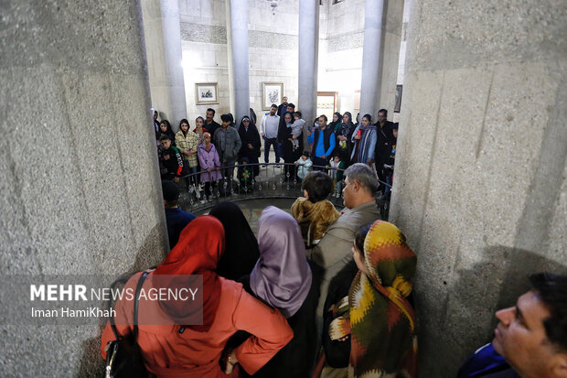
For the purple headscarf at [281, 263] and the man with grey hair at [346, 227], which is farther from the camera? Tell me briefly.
The man with grey hair is farther.
